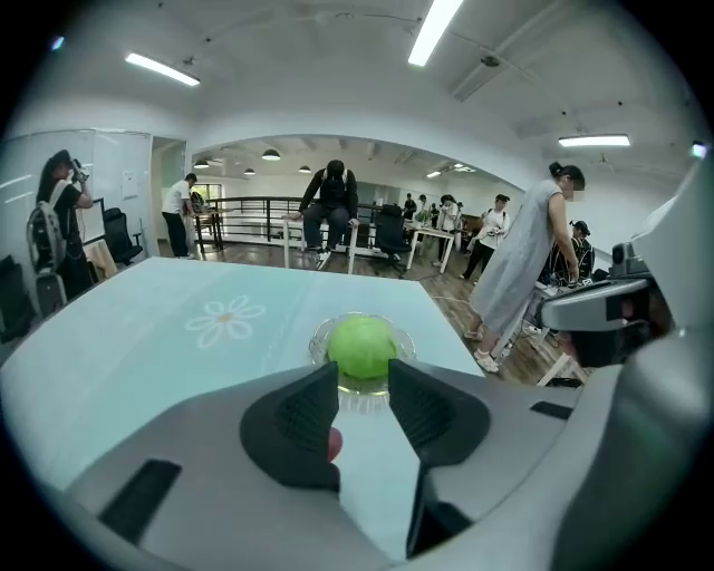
Query: Next: depth of the dish @ (318, 336) minus depth of the vegetable @ (362, 344).
Result: 0.04 m
Query: Give me the range from the camera to the surface at (340, 185).
Result: 1.86 m
Query: Is the gap between the camera and the surface at (254, 248) smaller than 2 m? Yes or no?
Result: no
Query: In terms of depth, which comes first from the camera: the surface at (391, 294) or the surface at (220, 253)?
Result: the surface at (391, 294)
Query: camera to the surface at (356, 342) distance pls
Result: 0.22 m
Query: Determine the distance from the surface at (220, 253) to the surface at (340, 185).
Result: 2.44 m
Query: Tell me the distance between the dish @ (318, 336) and the surface at (320, 222).
Result: 1.92 m
Query: Calculate the distance from the vegetable @ (362, 344) to the surface at (391, 294).
Result: 0.26 m
